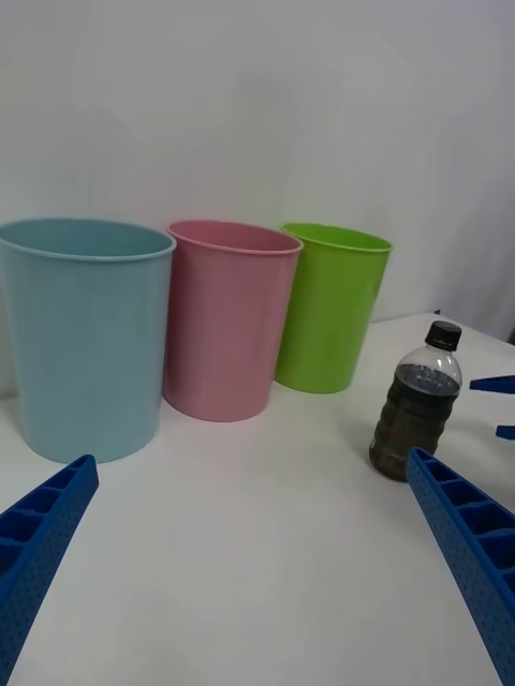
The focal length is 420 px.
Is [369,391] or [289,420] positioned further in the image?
[369,391]

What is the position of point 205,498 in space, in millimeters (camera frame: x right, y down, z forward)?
(-48, 145, 396)

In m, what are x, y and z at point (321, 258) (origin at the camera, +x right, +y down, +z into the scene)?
(0.084, -0.111, 0.539)

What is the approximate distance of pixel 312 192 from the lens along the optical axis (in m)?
0.660

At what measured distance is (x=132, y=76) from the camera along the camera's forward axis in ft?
1.474

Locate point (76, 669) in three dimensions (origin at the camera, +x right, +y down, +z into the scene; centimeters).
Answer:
(-10.8, 19.6, 25.3)

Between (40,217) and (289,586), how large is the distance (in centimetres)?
42.9

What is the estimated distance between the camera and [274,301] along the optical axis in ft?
1.544

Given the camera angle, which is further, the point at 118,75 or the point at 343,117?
the point at 343,117

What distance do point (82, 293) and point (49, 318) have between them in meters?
0.038

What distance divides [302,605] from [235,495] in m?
0.117

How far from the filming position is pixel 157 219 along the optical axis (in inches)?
20.81

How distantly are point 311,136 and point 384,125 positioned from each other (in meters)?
0.165

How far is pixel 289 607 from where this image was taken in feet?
1.017

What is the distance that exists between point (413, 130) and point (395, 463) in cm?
60.1

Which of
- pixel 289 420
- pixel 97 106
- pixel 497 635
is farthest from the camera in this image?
pixel 289 420

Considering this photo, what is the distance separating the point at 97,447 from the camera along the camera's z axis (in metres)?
0.407

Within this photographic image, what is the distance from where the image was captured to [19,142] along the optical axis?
41.5 centimetres

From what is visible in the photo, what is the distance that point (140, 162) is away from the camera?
490mm

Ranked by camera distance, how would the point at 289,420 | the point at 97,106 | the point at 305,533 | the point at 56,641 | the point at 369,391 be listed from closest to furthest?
the point at 56,641 → the point at 305,533 → the point at 97,106 → the point at 289,420 → the point at 369,391

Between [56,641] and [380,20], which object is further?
[380,20]

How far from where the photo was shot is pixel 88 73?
1.401 ft

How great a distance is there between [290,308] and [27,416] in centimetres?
34.2
